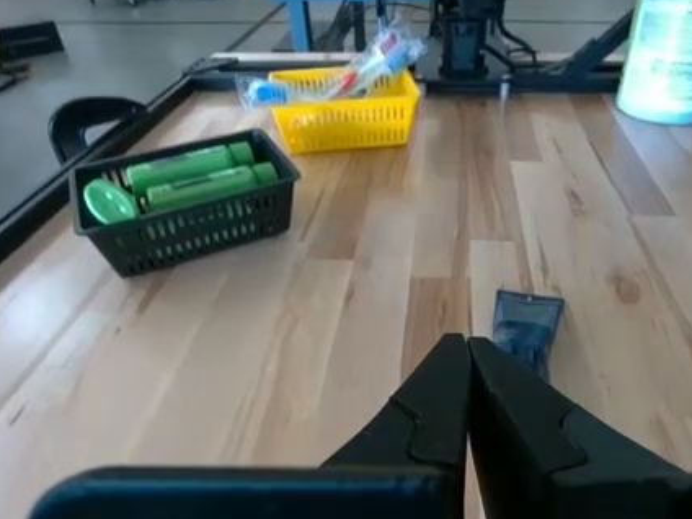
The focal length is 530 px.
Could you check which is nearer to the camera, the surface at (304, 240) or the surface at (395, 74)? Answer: the surface at (304, 240)
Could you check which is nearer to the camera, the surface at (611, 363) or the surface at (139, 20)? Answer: the surface at (611, 363)
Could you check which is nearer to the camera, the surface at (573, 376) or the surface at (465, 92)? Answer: the surface at (573, 376)
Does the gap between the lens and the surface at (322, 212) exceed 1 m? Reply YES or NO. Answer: NO
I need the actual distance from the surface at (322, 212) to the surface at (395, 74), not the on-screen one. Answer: about 0.221 m
